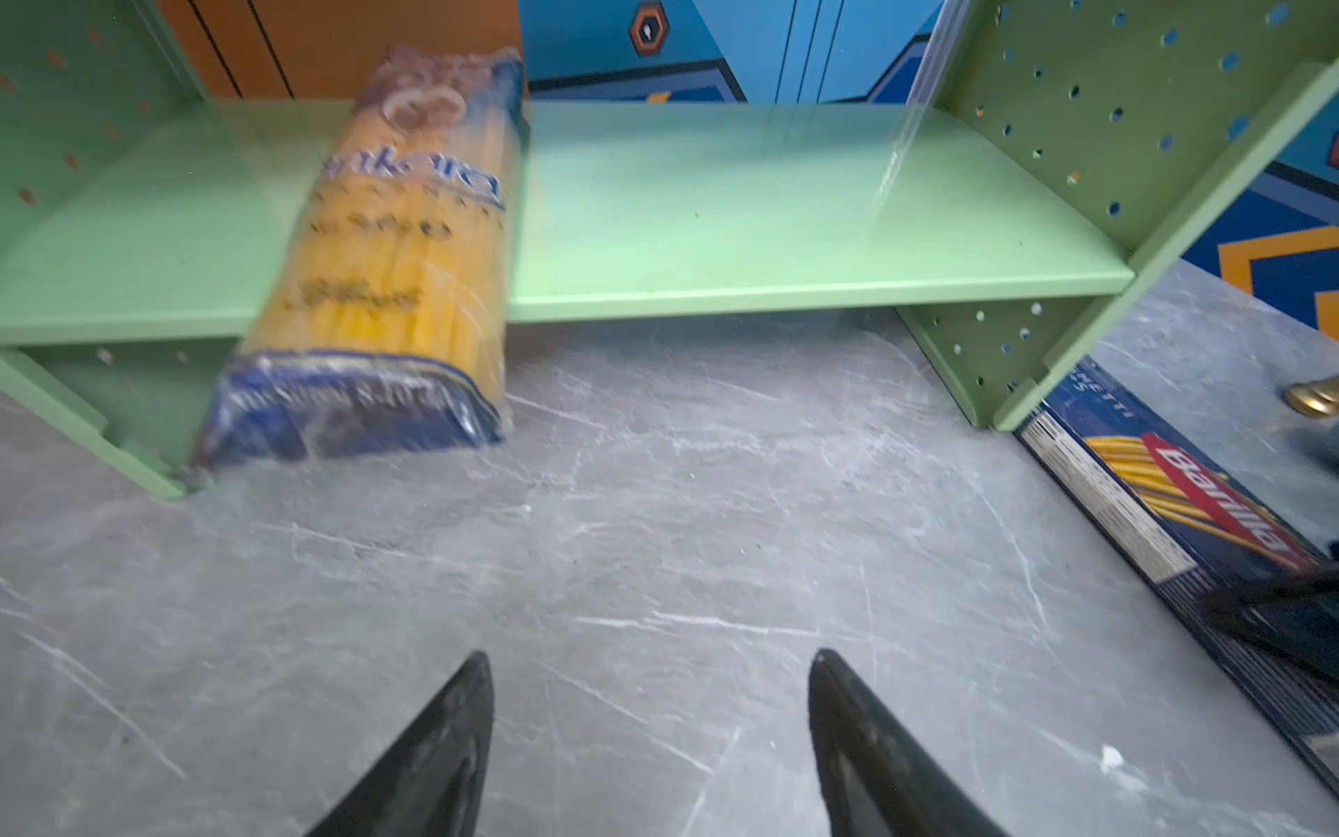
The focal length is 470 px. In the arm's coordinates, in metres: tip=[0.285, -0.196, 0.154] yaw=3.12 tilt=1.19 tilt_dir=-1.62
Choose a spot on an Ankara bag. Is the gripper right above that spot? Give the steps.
Ankara bag: pixel (377, 275)
Where the gripper would land: (627, 773)
Offset right in the picture ≈ -0.081 m
Offset up in the picture ≈ 0.097 m
Picture right, in the arm's axes = (cos(yaw), sin(yaw)) = (cos(3.12), sin(3.12)) = (-1.000, 0.022)
Picture up, in the arm's axes = (-sin(yaw), cos(yaw)) = (-0.022, -1.000)
Move = offset right · picture right + offset up · picture up = -0.081 · (-1.000, 0.022) + 0.097 · (-0.022, -1.000) = (0.079, -0.099) m
Goal = tip + move = (0.285, -0.196) + (0.079, -0.099) = (0.364, -0.295) m
Length of the move = √(0.079² + (-0.099)²) = 0.127 m
Lined up (within 0.02 m)? 0.127 ≥ 0.02, so no
